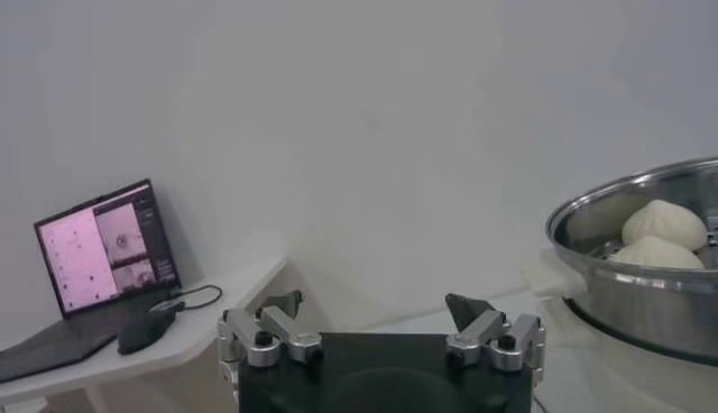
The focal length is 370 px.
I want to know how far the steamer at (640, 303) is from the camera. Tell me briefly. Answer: 11in from the camera.
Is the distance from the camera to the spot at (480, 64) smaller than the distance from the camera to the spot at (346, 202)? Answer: yep
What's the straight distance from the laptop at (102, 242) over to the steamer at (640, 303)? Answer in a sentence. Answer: I get 39in.
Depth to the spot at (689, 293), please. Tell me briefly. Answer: Roughly 10in.
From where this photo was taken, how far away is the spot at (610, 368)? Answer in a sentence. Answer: The depth is 14in.
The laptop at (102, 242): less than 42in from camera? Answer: yep
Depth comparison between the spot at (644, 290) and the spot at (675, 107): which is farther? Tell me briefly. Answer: the spot at (675, 107)
